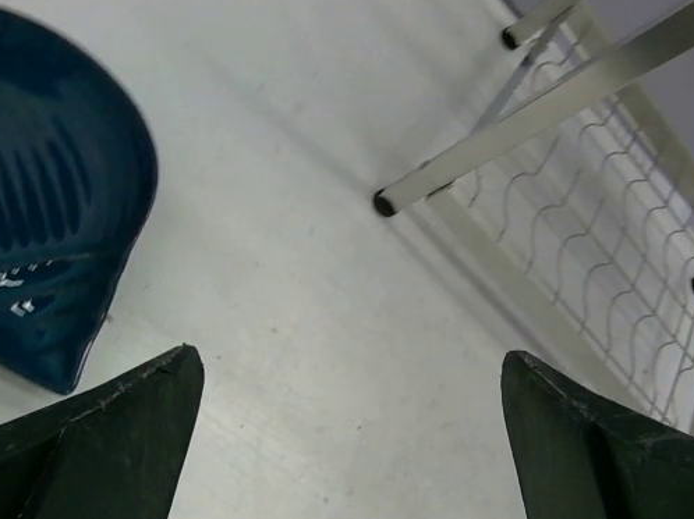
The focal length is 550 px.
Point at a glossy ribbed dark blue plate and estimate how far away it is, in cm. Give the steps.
Location: (46, 156)
Edge pixels: (45, 28), (45, 386)
Size in the image = 386 − 28 = 358 px
True size ≈ 19.8 cm
Depth = focal length × true size / size in the image = 550 × 19.8 / 358 = 30.4 cm
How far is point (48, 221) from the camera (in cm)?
30.0
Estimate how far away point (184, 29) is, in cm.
38.2
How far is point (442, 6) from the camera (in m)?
0.52
